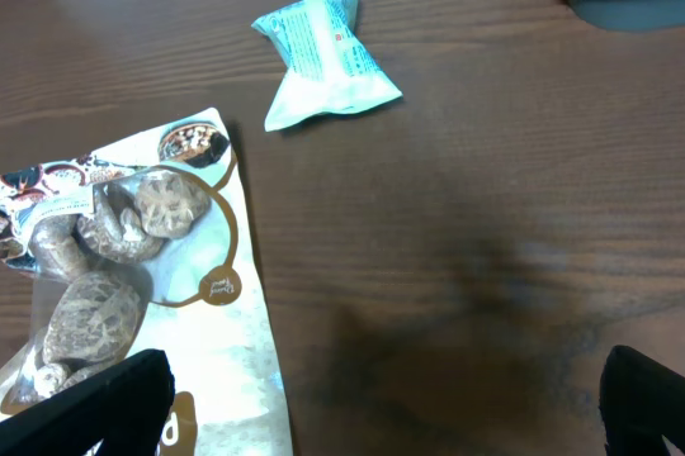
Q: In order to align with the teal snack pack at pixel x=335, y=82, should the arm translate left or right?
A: Left
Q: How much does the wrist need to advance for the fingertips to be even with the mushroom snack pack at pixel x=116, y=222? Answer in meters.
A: 0.133 m
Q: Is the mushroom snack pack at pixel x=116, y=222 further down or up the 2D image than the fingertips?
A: Up
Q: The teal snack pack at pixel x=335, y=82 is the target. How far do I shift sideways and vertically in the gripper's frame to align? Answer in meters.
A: Left: 0.019 m, up: 0.041 m
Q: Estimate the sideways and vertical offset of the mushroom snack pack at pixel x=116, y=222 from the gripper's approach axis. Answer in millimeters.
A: Left: 137 mm, down: 24 mm
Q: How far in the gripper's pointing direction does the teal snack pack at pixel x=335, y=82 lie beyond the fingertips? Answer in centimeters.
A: 19.9 cm
